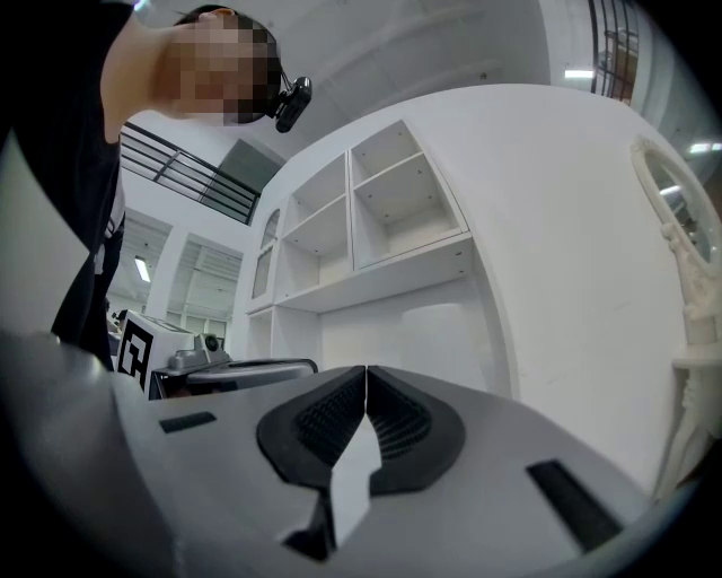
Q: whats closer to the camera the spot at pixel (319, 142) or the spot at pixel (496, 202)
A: Closer: the spot at pixel (496, 202)
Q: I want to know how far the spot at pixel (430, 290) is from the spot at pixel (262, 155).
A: Close to 4.8 m.
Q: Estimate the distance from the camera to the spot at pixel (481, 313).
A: 0.4 m.
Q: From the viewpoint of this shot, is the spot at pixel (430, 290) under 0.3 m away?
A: no
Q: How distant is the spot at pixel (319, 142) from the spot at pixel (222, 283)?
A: Estimated: 3.2 m.
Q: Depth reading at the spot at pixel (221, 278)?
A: Looks like 2.7 m.
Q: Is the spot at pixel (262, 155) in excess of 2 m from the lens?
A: yes
